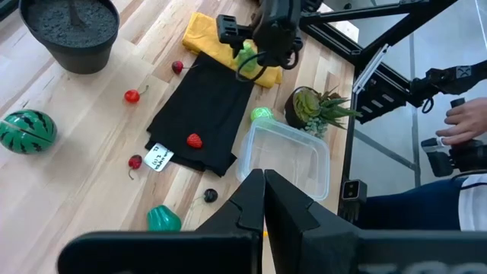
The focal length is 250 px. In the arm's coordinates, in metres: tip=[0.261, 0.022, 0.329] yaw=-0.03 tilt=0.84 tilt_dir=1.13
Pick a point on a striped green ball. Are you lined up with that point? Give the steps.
Striped green ball: at (27, 126)
Going straight down, the gripper lands at: (169, 225)
Offset right in the image: about -0.201 m
Offset up in the image: about 0.115 m
Image right, in the arm's axes = (cos(yaw), sin(yaw)) = (cos(-0.03), sin(-0.03)) = (1.000, -0.030)
Image up, in the arm's axes = (-sin(yaw), cos(yaw)) = (0.030, 1.000)
Move = offset right * image right + offset up * image up = -0.201 * (1.000, -0.030) + 0.115 * (0.030, 1.000) = (-0.198, 0.121) m
New position = tip + move = (0.261, 0.022) + (-0.198, 0.121) = (0.063, 0.143) m
Length of the move = sqrt((-0.198)^2 + 0.121^2) = 0.232 m
Lined up (within 0.02 m)? 0.232 >= 0.02, so no
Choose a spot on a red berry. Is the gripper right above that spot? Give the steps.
Red berry: at (195, 143)
Going straight down, the gripper lands at: (169, 225)
Offset right in the image: about 0.031 m
Offset up in the image: about 0.144 m
Image right, in the arm's axes = (cos(yaw), sin(yaw)) = (cos(-0.03), sin(-0.03)) = (1.000, -0.030)
Image up, in the arm's axes = (-sin(yaw), cos(yaw)) = (0.030, 1.000)
Move = offset right * image right + offset up * image up = 0.031 * (1.000, -0.030) + 0.144 * (0.030, 1.000) = (0.035, 0.143) m
New position = tip + move = (0.261, 0.022) + (0.035, 0.143) = (0.296, 0.165) m
Length of the move = sqrt(0.035^2 + 0.143^2) = 0.147 m
Lined up (within 0.02 m)? 0.147 >= 0.02, so no
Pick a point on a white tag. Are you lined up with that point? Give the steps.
White tag: at (157, 157)
Going straight down, the gripper lands at: (169, 225)
Offset right in the image: about -0.029 m
Offset up in the image: about 0.114 m
Image right, in the arm's axes = (cos(yaw), sin(yaw)) = (cos(-0.03), sin(-0.03)) = (1.000, -0.030)
Image up, in the arm's axes = (-sin(yaw), cos(yaw)) = (0.030, 1.000)
Move = offset right * image right + offset up * image up = -0.029 * (1.000, -0.030) + 0.114 * (0.030, 1.000) = (-0.026, 0.115) m
New position = tip + move = (0.261, 0.022) + (-0.026, 0.115) = (0.235, 0.137) m
Length of the move = sqrt((-0.026)^2 + 0.115^2) = 0.118 m
Lined up (within 0.02 m)? 0.118 >= 0.02, so no
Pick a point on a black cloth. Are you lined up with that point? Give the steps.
Black cloth: at (203, 109)
Going straight down, the gripper lands at: (169, 225)
Offset right in the image: about 0.043 m
Offset up in the image: about 0.222 m
Image right, in the arm's axes = (cos(yaw), sin(yaw)) = (cos(-0.03), sin(-0.03)) = (1.000, -0.030)
Image up, in the arm's axes = (-sin(yaw), cos(yaw)) = (0.030, 1.000)
Move = offset right * image right + offset up * image up = 0.043 * (1.000, -0.030) + 0.222 * (0.030, 1.000) = (0.050, 0.221) m
New position = tip + move = (0.261, 0.022) + (0.050, 0.221) = (0.311, 0.243) m
Length of the move = sqrt(0.050^2 + 0.221^2) = 0.227 m
Lined up (within 0.02 m)? 0.227 >= 0.02, so no
